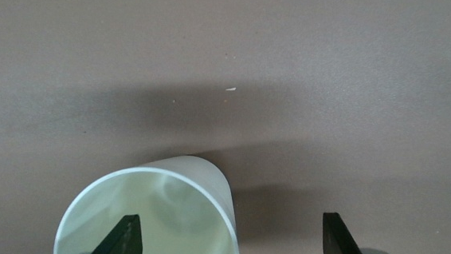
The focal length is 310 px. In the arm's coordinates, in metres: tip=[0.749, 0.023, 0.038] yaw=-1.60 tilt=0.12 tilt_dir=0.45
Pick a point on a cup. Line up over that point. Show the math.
Cup: pixel (180, 197)
Spot straight below the gripper: (238, 196)
Error right in the picture ≈ -0.039 m
Error up in the picture ≈ -0.001 m
Picture right, in the arm's axes = (cos(yaw), sin(yaw)) = (cos(-1.60), sin(-1.60)) = (-0.029, -1.000)
Picture up, in the arm's axes = (-sin(yaw), cos(yaw)) = (1.000, -0.029)
Move = error right × picture right + error up × picture up = -0.039 × (-0.029, -1.000) + (-0.001) × (1.000, -0.029) = (0.000, 0.039) m
New position = tip + move = (0.749, 0.023) + (0.000, 0.039) = (0.749, 0.062) m
Length of the move = √(0.000² + 0.039²) = 0.039 m
Already lined up (within 0.02 m)? 0.039 ≥ 0.02, so no
